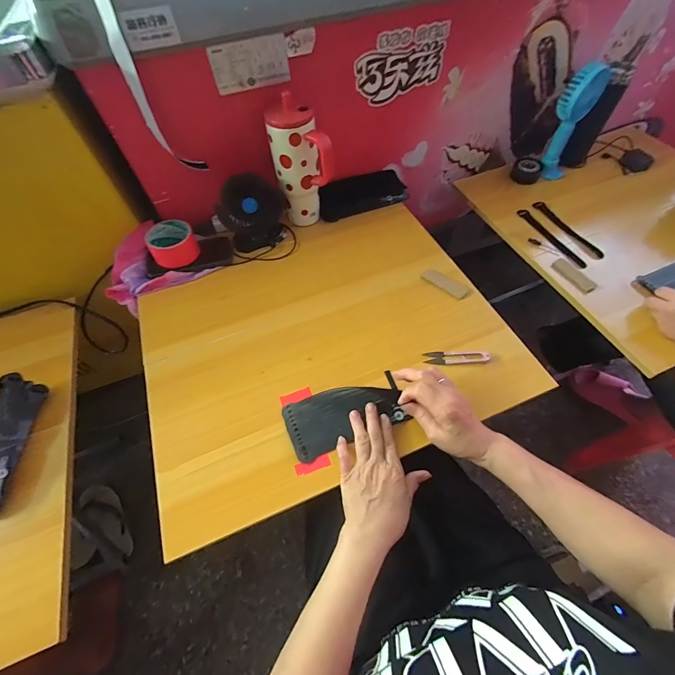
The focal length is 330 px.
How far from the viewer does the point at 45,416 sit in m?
0.58

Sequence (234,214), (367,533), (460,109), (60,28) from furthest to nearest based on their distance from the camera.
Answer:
(460,109) > (234,214) > (60,28) > (367,533)

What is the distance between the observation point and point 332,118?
63.4cm

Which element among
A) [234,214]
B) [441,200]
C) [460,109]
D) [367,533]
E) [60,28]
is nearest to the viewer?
[367,533]

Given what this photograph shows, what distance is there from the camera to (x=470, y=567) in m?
0.45

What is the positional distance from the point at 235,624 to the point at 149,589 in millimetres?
243

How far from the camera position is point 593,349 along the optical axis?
44.07 inches

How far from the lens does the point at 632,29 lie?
72.6 cm

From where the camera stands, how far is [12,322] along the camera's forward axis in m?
0.84

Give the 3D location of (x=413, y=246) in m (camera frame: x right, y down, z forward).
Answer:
(0.157, -0.189, 0.685)

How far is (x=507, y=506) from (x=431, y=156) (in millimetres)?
770

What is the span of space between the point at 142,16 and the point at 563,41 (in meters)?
0.78

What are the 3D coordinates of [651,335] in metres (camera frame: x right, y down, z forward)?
(0.594, -0.004, 0.625)

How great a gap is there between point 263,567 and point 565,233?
109.0cm

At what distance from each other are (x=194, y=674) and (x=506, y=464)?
2.964ft

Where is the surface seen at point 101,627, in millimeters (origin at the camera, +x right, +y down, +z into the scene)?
(-577, 710, 806)

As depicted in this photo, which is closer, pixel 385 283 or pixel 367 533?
pixel 367 533

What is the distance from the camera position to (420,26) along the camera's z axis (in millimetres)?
581

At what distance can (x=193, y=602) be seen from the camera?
837 millimetres

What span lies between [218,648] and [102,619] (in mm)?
301

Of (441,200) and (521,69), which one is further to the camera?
(441,200)

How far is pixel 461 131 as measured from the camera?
781mm

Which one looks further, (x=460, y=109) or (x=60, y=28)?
(x=460, y=109)
